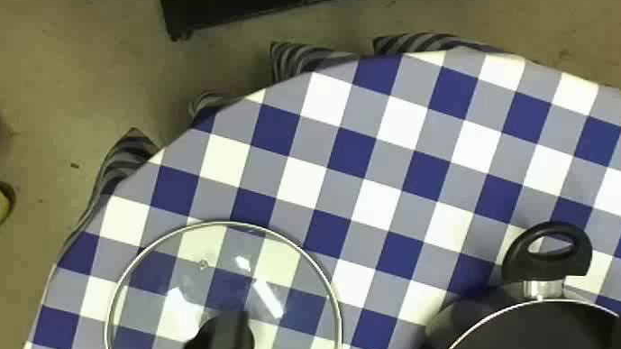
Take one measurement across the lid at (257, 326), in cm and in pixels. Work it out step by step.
Actual size ~ 24.4 cm
Edge pixels: (110, 311), (341, 336)
Size in pixels = sqrt((341 - 110)**2 + (336 - 311)**2) = 232 px
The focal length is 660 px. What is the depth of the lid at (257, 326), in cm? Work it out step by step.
Distance from the camera = focal length * actual size / size in pixels = 660 * 24.4 / 232 = 69.4 cm
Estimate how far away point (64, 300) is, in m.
0.68
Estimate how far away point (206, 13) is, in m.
1.25
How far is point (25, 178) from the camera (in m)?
1.36
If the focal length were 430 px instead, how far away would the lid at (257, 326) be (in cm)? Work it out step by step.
Distance from the camera = focal length * actual size / size in pixels = 430 * 24.4 / 232 = 45.2 cm
